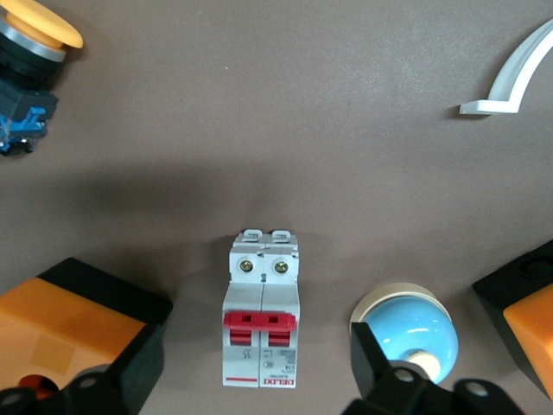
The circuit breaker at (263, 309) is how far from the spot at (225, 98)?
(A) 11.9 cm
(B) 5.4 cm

A

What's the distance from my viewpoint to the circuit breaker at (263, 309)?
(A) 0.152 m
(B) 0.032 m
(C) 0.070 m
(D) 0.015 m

A

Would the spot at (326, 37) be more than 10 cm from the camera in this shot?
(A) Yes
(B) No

A

